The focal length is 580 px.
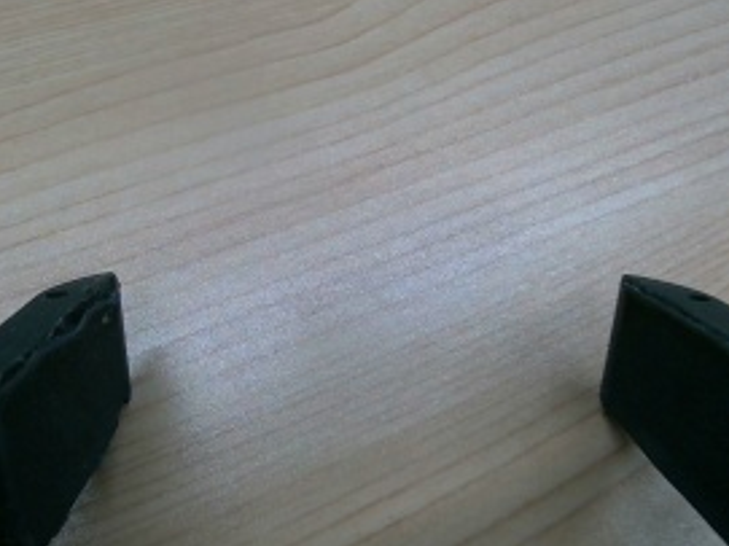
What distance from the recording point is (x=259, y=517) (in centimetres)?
9.1

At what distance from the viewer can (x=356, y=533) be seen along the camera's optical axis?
0.091 metres

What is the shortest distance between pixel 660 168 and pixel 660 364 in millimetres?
65

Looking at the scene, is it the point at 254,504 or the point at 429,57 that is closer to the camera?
the point at 254,504

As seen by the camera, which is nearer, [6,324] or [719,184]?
[6,324]

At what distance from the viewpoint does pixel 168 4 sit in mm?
143

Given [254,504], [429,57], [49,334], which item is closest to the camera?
[49,334]

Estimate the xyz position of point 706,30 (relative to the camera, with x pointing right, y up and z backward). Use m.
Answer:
(0.084, 0.060, -0.152)

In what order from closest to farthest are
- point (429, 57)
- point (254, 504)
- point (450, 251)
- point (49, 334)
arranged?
1. point (49, 334)
2. point (254, 504)
3. point (450, 251)
4. point (429, 57)

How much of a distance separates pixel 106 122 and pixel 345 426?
3.30 inches

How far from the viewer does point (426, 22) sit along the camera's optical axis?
0.480 ft

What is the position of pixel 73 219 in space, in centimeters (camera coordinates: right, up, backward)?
(-5.9, 1.1, -11.2)

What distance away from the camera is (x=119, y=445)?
93 mm

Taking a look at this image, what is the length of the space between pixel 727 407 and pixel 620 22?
11.4cm

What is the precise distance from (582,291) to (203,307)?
0.234 ft

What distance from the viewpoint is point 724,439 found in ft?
0.237

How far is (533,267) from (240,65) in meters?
0.080

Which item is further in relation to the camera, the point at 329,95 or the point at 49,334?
the point at 329,95

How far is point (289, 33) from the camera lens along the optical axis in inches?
5.54

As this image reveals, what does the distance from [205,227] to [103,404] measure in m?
0.046

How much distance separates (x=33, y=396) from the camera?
61 mm

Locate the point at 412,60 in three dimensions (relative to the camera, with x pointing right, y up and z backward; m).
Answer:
(0.011, 0.050, -0.140)

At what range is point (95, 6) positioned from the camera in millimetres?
140
